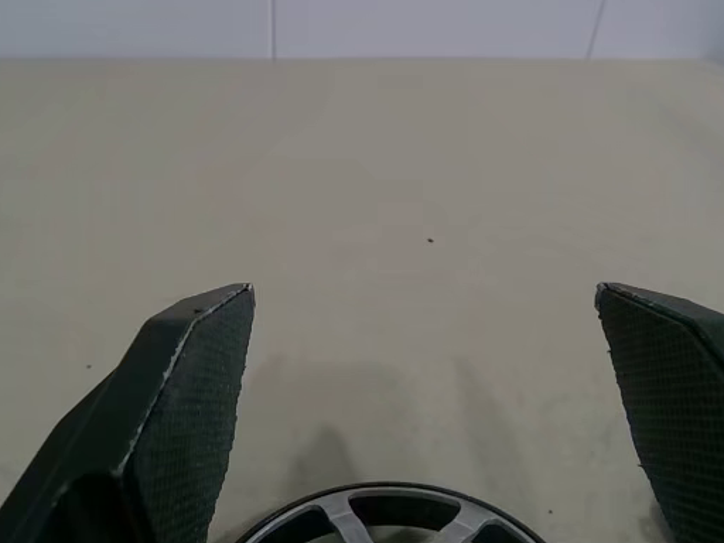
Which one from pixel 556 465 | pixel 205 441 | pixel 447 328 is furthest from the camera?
pixel 447 328

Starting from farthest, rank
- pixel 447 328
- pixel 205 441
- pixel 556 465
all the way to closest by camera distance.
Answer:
pixel 447 328 → pixel 556 465 → pixel 205 441

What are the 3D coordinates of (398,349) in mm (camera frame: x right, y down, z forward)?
(14, 30, 213)

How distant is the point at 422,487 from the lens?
0.451 ft

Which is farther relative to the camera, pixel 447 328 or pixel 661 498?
pixel 447 328

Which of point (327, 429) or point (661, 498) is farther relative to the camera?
point (327, 429)

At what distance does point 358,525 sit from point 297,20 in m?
0.48

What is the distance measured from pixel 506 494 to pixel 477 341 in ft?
0.22

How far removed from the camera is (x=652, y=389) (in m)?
0.08

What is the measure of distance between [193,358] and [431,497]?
3.28 inches

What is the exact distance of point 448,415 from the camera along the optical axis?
188mm

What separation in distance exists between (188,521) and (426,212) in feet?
0.80

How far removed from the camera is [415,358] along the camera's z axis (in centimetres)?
20.9

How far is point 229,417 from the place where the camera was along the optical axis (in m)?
0.09

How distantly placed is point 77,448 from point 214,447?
0.03m

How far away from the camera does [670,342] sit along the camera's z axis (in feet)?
0.26

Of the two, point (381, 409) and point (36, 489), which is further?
point (381, 409)

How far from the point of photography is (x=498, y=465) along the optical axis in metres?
0.17

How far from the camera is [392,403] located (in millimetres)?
191

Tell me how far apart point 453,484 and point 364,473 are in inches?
1.04

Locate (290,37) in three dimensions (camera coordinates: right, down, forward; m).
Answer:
(-0.067, -0.219, 0.516)

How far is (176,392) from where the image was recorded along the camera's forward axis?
6.9 centimetres

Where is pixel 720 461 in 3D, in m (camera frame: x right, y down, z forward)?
(0.044, 0.023, 0.067)
